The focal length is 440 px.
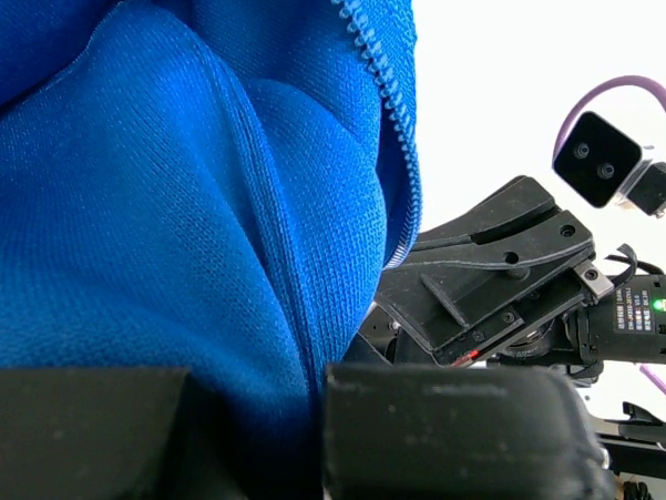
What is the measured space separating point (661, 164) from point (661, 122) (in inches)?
16.59

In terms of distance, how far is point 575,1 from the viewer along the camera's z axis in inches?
21.38

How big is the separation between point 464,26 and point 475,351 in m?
0.557

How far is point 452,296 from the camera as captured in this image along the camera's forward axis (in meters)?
0.231

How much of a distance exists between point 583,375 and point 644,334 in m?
0.086

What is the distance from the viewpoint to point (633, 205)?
0.793 ft

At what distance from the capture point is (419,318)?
0.766 ft

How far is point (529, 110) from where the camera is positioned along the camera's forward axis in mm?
624

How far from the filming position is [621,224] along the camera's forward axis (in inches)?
24.50

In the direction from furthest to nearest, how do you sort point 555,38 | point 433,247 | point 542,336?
point 555,38 → point 542,336 → point 433,247

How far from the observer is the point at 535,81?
60.5 centimetres

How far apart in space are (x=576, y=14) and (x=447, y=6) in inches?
6.82

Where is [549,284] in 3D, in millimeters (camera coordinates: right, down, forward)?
(119, 19, 238)

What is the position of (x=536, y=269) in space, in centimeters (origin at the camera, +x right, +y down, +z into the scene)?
(10.5, 1.0, 22.3)

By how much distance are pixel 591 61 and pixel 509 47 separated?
10.7cm

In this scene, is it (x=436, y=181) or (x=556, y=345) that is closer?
(x=556, y=345)

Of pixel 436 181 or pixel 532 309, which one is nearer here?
pixel 532 309

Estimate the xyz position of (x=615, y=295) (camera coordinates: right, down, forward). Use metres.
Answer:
(0.184, 0.030, 0.281)

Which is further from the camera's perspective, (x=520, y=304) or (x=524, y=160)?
(x=524, y=160)

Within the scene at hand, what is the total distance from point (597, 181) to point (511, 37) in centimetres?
44.6

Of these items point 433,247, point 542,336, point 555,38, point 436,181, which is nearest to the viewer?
point 433,247

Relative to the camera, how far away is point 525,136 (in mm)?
641

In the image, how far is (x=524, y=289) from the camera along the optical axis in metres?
0.223
